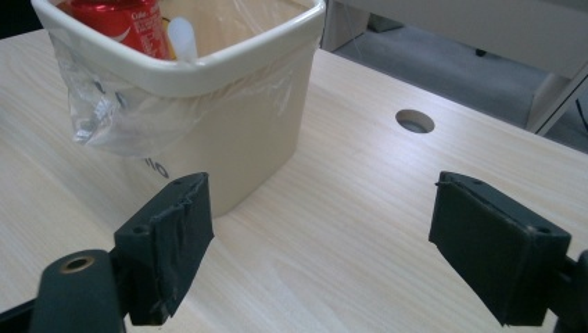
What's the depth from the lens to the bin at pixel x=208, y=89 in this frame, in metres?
0.162
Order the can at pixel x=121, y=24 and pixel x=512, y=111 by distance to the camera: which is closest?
can at pixel x=121, y=24
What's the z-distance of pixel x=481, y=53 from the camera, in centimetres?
202.6
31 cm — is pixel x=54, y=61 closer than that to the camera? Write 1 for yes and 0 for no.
0
